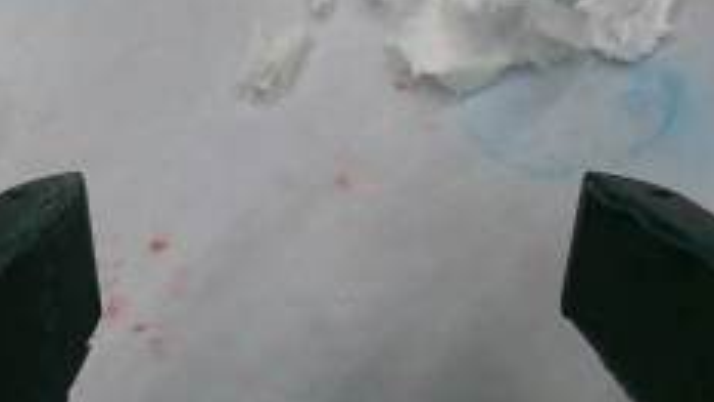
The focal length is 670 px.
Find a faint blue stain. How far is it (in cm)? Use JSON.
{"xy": [565, 121], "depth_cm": 14.3}
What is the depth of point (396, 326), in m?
0.131
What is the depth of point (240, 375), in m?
0.135
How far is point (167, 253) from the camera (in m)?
0.155
